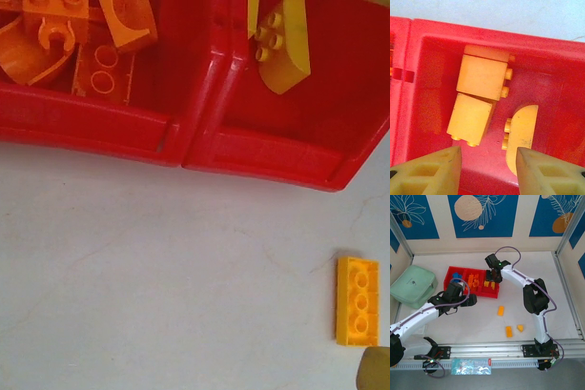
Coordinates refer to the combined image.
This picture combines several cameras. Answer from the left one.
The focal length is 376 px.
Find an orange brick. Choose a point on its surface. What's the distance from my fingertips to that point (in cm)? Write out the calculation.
Where the fingertips would meet: at (169, 368), depth: about 9.4 cm
Orange brick: at (358, 300), depth: about 28.1 cm
Ahead = object depth - fingertip depth = 28.1 - 9.4 = 18.7 cm
Right of the fingertips: about 14.5 cm
Down from the fingertips: about 2.0 cm
Straight-line distance = sqrt(ahead^2 + right^2 + down^2) = sqrt(18.7^2 + 14.5^2 + 2.0^2) = 23.7 cm
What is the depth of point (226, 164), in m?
0.220
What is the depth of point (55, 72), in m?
0.204
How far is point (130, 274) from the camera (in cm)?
22.5
